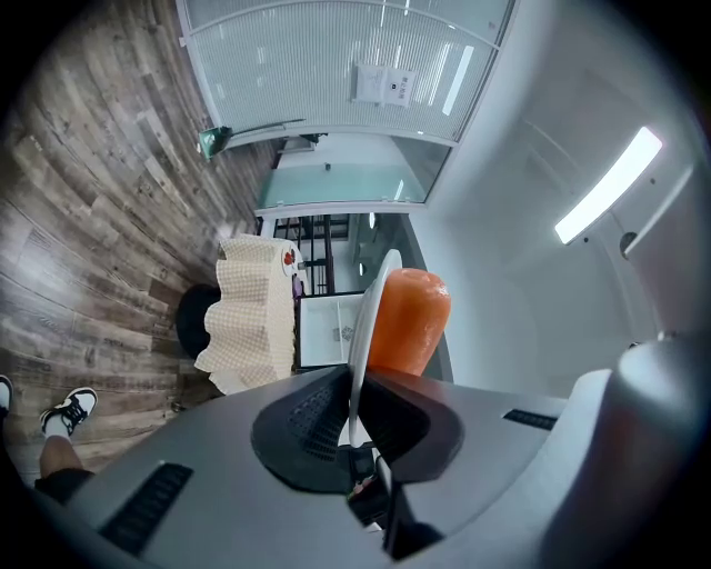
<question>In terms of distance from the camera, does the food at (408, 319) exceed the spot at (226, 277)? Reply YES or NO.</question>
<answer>NO</answer>
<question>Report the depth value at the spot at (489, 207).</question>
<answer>Looks like 192.2 centimeters.</answer>
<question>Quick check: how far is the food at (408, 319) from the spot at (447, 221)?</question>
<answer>approx 266.9 centimeters</answer>
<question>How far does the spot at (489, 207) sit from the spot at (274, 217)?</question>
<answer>roughly 296.7 centimeters</answer>
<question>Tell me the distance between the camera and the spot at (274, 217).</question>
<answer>The camera is 191.8 centimeters from the spot at (274, 217).</answer>
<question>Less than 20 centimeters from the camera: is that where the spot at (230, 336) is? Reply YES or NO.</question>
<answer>NO</answer>
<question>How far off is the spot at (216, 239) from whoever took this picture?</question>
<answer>It's 108.2 centimeters away.</answer>
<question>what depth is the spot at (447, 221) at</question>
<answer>Close to 221.1 centimeters.</answer>
